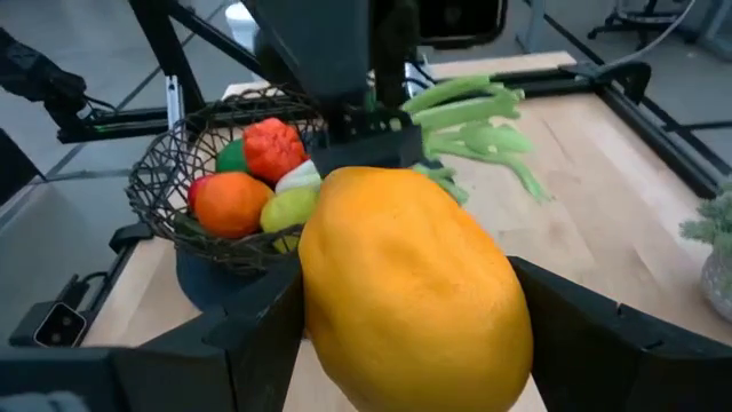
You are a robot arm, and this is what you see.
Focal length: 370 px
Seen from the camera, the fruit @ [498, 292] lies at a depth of 0.081 meters.
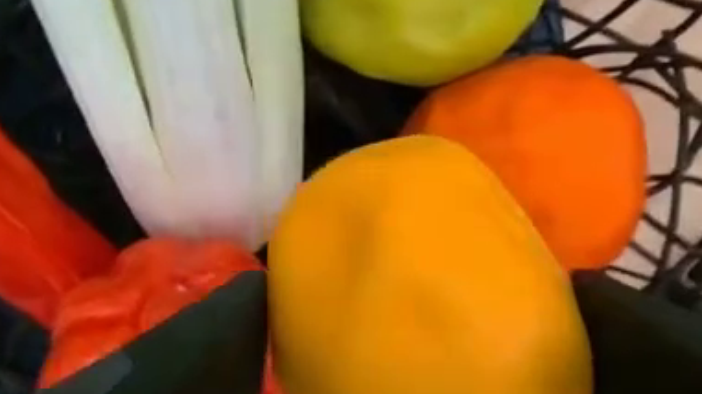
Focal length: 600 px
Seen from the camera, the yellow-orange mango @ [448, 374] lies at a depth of 0.084 meters.
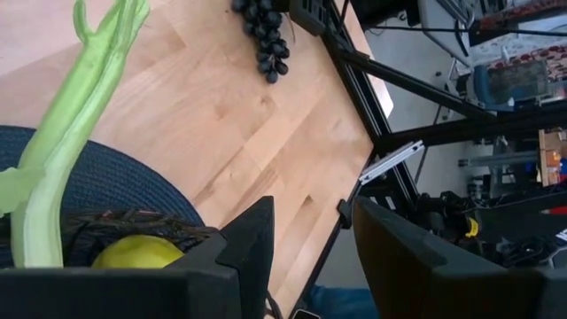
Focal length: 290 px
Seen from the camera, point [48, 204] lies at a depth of 0.127 meters.
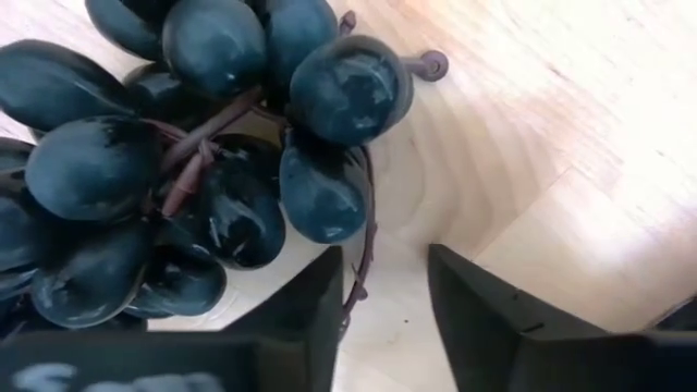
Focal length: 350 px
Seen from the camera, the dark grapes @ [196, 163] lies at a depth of 0.073 meters.
